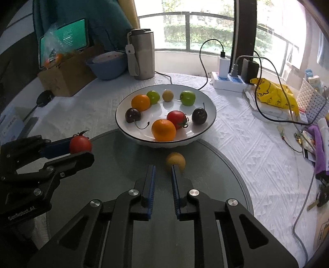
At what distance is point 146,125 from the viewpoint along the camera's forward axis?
22.1 centimetres

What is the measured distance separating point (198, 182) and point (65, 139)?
171 millimetres

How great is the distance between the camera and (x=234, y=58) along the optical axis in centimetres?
32.5

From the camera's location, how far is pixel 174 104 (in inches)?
10.26

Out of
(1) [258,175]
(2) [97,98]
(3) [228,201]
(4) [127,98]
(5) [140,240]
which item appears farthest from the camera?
(2) [97,98]

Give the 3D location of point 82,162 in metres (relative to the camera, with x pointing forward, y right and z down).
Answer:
(0.103, -0.078, 0.027)

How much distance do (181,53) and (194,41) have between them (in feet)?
0.925

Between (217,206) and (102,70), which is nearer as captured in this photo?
(217,206)

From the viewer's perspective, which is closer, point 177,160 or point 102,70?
point 177,160

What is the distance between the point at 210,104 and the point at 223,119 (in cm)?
4.3

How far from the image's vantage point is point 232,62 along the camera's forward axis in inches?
13.85

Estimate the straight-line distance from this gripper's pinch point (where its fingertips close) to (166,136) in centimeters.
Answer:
5.4

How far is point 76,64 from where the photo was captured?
31.5 cm

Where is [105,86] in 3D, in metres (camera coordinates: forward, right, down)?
(0.370, -0.193, -0.163)

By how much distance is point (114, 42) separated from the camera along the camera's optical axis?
426 millimetres

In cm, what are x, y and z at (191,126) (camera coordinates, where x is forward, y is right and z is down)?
(20.9, 4.8, -1.4)

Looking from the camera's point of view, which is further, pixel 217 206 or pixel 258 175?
pixel 258 175

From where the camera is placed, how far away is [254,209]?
0.367 ft

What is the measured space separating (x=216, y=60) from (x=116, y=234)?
1.861 m

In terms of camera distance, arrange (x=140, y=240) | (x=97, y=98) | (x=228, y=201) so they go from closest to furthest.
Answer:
(x=228, y=201) → (x=140, y=240) → (x=97, y=98)

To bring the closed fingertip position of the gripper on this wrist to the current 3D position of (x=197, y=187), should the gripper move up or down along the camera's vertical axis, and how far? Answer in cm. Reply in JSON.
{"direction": "down", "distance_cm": 3.0}

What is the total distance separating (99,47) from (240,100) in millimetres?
549

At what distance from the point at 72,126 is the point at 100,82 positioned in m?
0.226

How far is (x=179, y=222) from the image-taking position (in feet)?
0.392

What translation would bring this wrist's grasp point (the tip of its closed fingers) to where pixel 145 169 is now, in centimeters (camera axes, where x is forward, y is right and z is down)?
(4.1, -2.5, 1.1)

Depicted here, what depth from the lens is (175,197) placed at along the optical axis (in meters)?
0.078

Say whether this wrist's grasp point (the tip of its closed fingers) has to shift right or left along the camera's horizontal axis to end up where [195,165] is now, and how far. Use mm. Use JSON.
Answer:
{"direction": "right", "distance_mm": 44}
